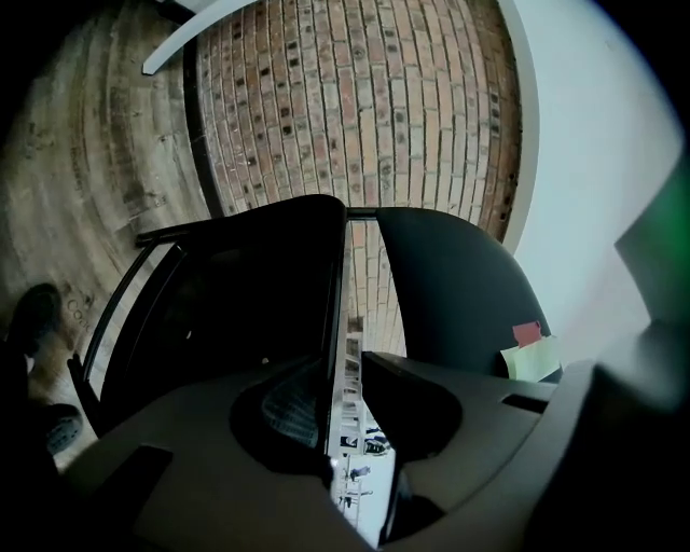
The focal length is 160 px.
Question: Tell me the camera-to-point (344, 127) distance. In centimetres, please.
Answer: 45 centimeters

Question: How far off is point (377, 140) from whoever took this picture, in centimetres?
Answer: 46 centimeters

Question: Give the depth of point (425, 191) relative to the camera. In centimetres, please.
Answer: 55 centimeters

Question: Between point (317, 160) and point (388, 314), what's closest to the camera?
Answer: Point (317, 160)

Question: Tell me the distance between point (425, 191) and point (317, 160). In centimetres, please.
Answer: 42 centimeters

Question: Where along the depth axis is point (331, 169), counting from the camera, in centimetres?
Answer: 53 centimeters

